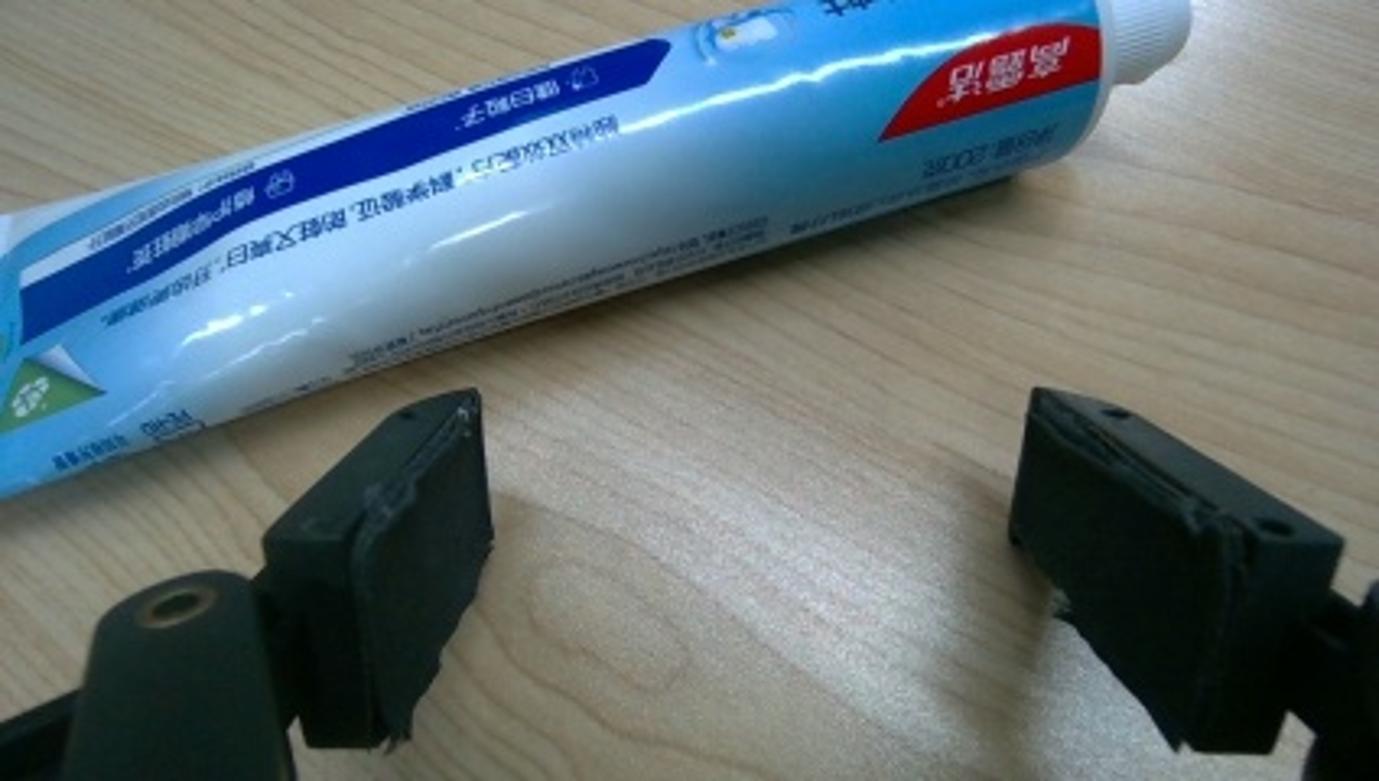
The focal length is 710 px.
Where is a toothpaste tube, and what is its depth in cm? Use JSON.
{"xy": [232, 284], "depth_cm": 10.1}
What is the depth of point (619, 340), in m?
0.122
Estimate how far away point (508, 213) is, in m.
0.102
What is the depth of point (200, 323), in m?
0.100
